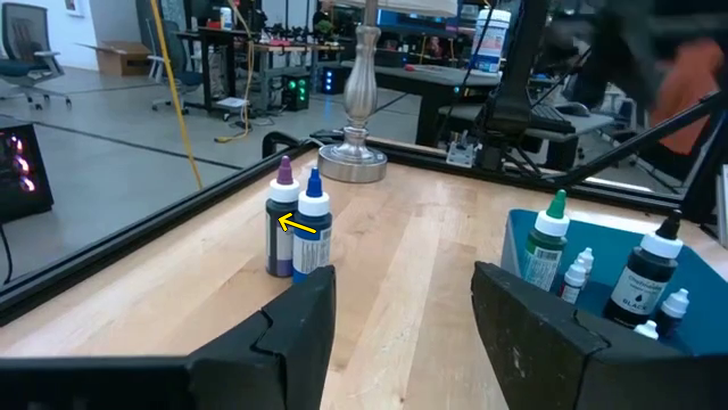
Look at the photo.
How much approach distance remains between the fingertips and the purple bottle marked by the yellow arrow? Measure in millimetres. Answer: 221 mm
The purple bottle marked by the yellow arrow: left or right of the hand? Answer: Left
